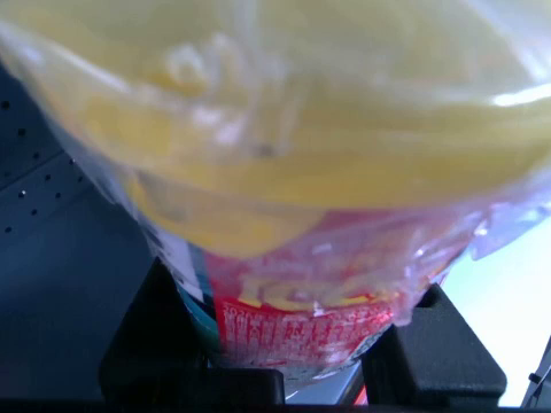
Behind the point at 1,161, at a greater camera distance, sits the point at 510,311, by 22.7 cm.
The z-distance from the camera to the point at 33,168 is 28.7 cm.
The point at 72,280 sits 30.2 cm from the camera.
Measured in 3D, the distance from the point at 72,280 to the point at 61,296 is 1.6 cm.
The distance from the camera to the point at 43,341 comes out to 27.1 cm.
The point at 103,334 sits 28.4 cm from the camera.
